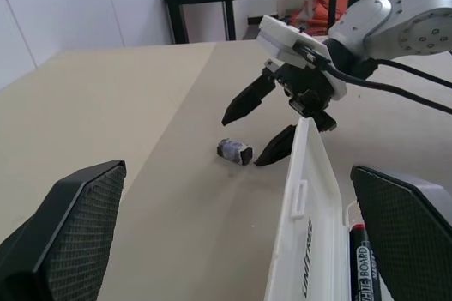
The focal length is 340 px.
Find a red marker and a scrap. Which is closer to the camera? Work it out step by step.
Red marker: pixel (365, 289), depth ~ 21.0 cm
Scrap: pixel (235, 152), depth ~ 35.4 cm
Depths: 21.0 < 35.4
Closer: red marker
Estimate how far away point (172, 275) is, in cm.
25.6
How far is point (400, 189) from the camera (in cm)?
7.7
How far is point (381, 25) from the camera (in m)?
0.305
